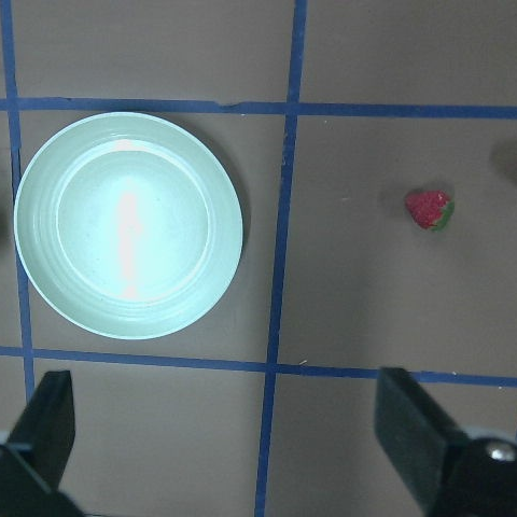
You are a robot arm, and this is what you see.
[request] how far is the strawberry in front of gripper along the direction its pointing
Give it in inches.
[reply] 10.1 in
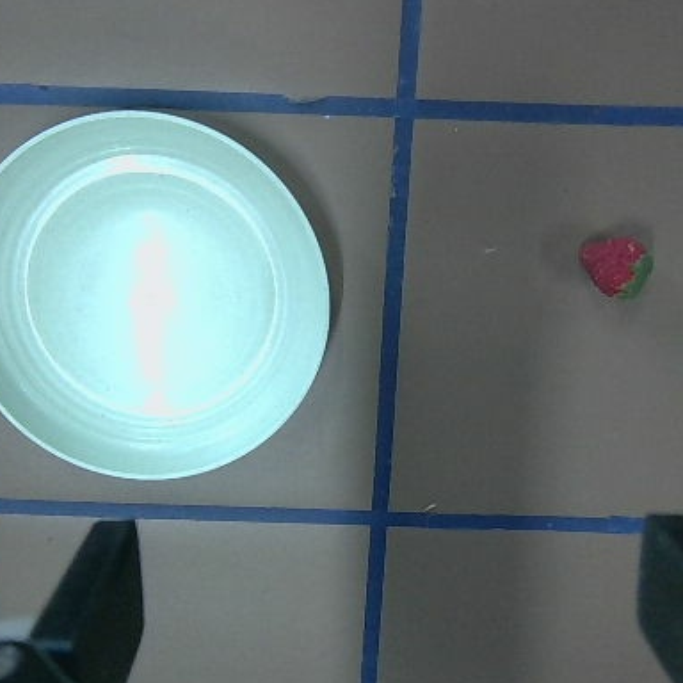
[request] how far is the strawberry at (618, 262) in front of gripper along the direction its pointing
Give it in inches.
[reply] 11.1 in
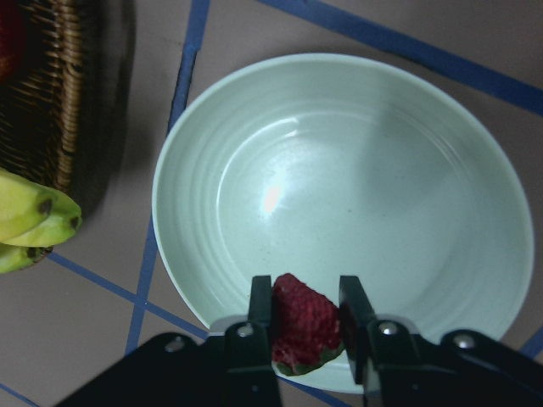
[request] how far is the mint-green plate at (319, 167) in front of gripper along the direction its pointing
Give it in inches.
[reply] 2.3 in
